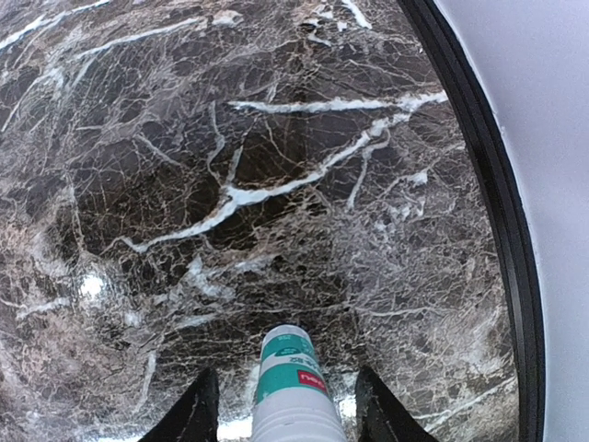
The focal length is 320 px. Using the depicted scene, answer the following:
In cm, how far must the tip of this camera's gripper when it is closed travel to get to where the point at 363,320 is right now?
6.1

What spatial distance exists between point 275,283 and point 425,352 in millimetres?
86

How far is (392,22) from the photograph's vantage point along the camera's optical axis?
0.15 meters

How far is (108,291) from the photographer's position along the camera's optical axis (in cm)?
13.8

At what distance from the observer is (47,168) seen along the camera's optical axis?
0.14m

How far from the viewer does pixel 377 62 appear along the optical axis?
150 millimetres

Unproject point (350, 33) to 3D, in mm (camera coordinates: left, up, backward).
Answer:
(-35, 104, -151)

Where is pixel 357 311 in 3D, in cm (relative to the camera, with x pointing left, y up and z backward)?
(-3.4, -4.2, -14.2)

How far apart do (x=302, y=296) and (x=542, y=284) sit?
17.3 centimetres

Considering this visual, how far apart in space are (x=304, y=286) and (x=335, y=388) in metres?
0.06

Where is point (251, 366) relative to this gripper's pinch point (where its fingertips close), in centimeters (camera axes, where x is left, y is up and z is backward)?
(1.7, -1.7, -4.5)

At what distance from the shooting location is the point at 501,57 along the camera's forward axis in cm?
15.6

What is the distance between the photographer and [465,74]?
0.16 metres

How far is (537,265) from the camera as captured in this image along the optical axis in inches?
6.55

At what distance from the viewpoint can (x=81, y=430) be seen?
0.432 feet

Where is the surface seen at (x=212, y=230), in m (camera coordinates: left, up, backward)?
(0.034, -0.004, -0.142)

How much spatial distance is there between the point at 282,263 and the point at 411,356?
82mm

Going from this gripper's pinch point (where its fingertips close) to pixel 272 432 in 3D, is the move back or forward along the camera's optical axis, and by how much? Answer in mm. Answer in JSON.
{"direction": "back", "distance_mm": 32}

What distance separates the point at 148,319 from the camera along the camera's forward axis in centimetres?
13.8

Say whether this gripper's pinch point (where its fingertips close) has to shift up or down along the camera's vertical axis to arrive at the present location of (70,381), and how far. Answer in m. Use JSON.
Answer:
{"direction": "down", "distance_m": 0.039}

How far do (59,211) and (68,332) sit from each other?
66 millimetres

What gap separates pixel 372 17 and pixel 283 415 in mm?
192
